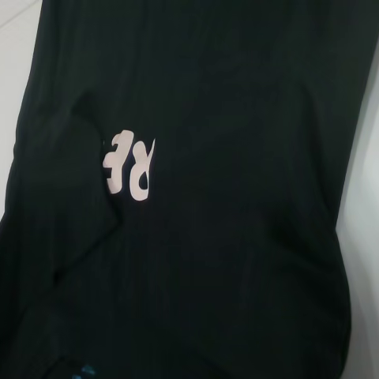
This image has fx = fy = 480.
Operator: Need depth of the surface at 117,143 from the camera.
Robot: From where the picture was taken, the surface at 117,143 is about 39.1 cm away.
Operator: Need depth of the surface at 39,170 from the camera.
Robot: From where the picture was taken, the surface at 39,170 is about 46.6 cm away.
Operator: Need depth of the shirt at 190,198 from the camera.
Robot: From where the picture was taken, the shirt at 190,198 is about 31.1 cm away.
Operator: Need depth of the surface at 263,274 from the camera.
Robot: From where the picture was taken, the surface at 263,274 is about 25.4 cm away.
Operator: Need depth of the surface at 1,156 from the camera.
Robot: From where the picture was taken, the surface at 1,156 is about 56.6 cm away.
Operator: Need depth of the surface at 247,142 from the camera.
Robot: From where the picture was taken, the surface at 247,142 is about 29.0 cm away.
